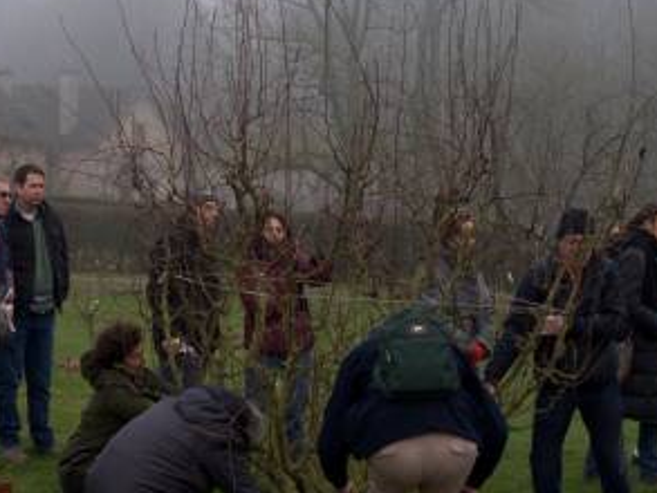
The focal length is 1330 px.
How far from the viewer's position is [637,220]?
8447 millimetres

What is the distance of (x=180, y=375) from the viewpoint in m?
6.73

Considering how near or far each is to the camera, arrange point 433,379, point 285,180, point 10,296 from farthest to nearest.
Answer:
point 10,296
point 285,180
point 433,379

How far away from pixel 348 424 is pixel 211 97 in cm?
228

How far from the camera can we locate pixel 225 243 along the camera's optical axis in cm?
625

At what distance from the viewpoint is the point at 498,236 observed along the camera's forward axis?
6.70 metres

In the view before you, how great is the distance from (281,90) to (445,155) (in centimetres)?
84

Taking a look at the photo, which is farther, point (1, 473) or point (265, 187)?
point (1, 473)

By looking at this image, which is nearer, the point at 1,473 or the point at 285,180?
the point at 285,180

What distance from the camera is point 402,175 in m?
6.54

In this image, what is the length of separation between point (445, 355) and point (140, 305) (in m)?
2.09

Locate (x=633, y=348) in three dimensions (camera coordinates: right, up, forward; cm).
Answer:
(198, -67, 884)

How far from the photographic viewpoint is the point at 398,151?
649 cm

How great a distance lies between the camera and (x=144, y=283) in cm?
726

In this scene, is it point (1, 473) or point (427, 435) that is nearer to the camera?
point (427, 435)

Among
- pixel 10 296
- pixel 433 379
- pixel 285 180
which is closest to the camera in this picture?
pixel 433 379

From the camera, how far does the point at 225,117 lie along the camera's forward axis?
6333mm

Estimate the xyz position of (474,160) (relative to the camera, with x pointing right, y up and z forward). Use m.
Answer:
(0.66, 0.39, 6.16)

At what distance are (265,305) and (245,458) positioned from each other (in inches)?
28.4

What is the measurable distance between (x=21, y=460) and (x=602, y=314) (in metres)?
3.93

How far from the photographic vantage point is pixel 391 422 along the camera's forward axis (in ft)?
17.6

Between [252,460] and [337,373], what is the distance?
74 cm

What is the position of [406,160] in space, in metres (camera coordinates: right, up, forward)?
(0.39, 0.44, 6.80)
